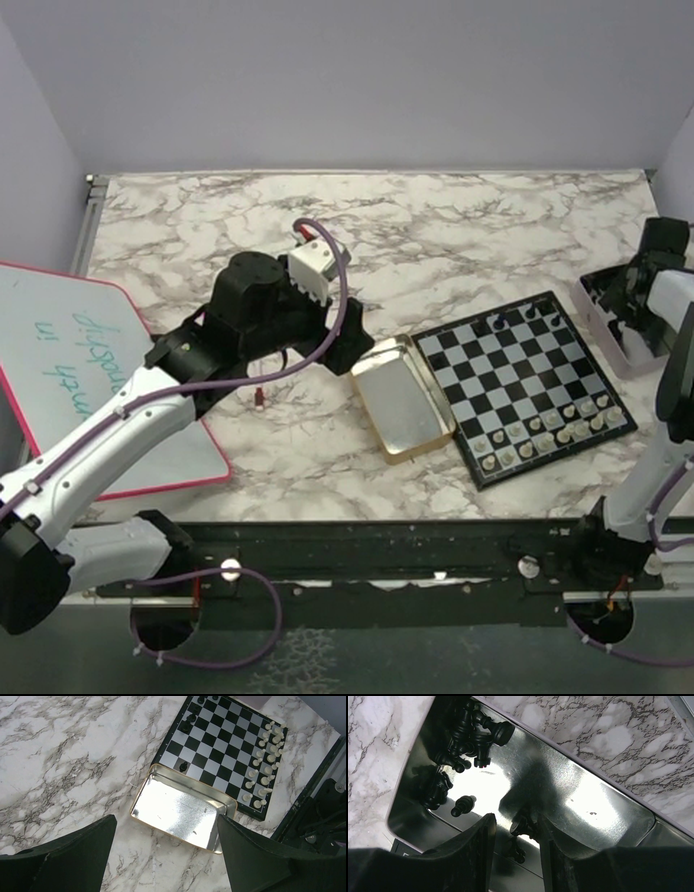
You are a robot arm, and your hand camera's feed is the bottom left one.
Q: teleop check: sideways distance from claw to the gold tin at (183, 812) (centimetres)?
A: right: 2.8
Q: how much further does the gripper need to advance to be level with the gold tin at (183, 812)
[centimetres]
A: 13.5
